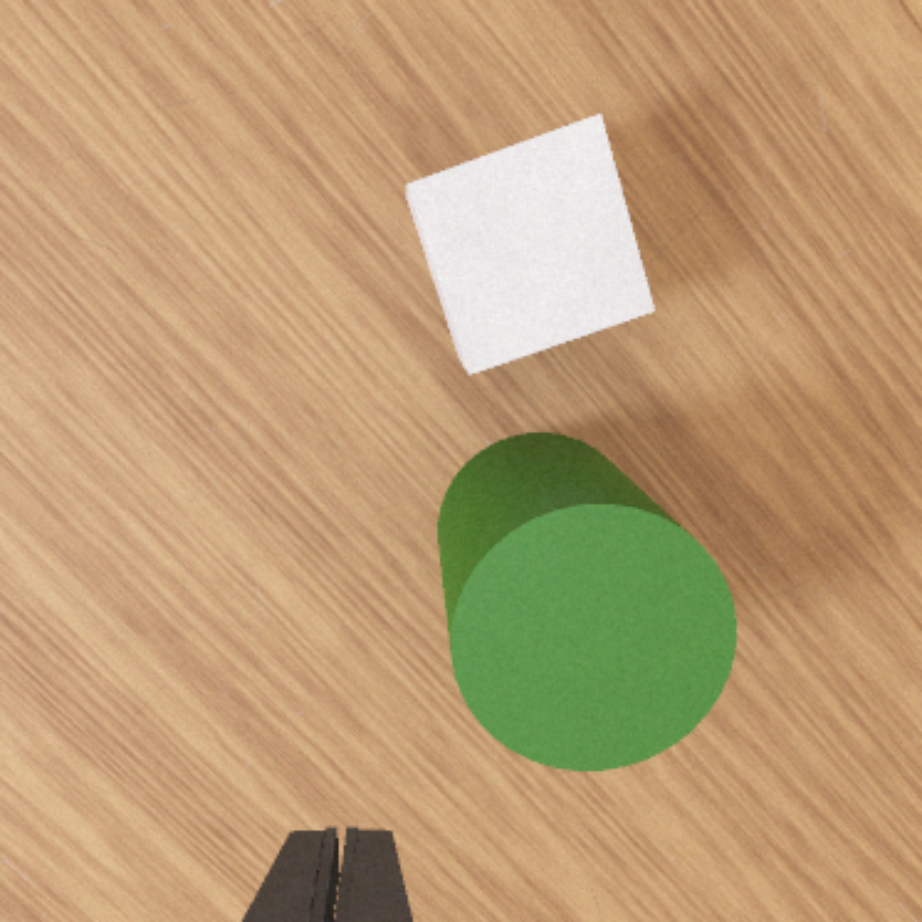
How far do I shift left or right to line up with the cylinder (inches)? right by 1.5
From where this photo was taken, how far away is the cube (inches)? 8.0
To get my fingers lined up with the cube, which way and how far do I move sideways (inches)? right by 1.3
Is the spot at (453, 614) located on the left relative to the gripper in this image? No
